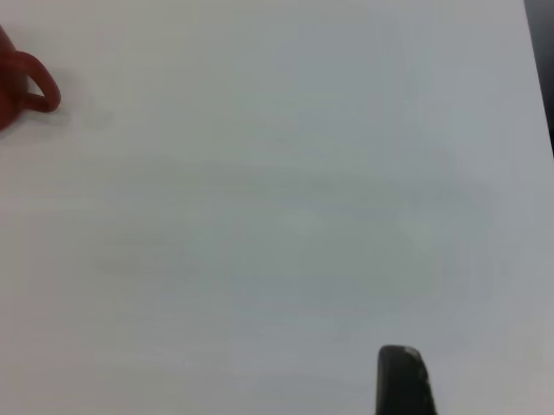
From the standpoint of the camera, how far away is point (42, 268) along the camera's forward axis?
1.631 ft

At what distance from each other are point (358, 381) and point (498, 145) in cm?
25.1

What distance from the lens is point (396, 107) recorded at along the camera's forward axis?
0.584m

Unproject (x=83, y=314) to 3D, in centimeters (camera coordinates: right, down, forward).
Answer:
(-14.3, 7.9, 48.0)

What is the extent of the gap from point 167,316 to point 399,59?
326 millimetres

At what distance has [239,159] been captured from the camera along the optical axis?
551mm

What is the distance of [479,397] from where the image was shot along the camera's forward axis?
0.460 m

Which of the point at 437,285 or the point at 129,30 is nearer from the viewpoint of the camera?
the point at 437,285

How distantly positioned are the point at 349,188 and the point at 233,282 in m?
0.129

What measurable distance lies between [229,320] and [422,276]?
0.513ft

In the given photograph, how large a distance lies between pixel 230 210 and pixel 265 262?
55 millimetres

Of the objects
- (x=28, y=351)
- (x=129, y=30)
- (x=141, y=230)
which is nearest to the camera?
(x=28, y=351)

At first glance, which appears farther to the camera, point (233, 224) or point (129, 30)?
point (129, 30)

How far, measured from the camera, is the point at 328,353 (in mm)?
472

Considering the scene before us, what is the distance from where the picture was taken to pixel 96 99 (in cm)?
57.5

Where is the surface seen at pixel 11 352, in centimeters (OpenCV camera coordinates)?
(-19.0, 10.4, 46.5)

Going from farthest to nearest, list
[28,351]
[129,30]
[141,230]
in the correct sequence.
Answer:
[129,30] > [141,230] > [28,351]

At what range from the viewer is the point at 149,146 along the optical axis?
0.554 metres

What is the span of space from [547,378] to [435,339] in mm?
84

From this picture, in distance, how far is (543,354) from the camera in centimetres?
47.8

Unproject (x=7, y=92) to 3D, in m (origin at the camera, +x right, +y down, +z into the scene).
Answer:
(-0.214, -0.092, 0.523)

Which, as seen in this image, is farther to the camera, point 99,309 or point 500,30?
point 500,30

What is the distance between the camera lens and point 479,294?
1.637ft
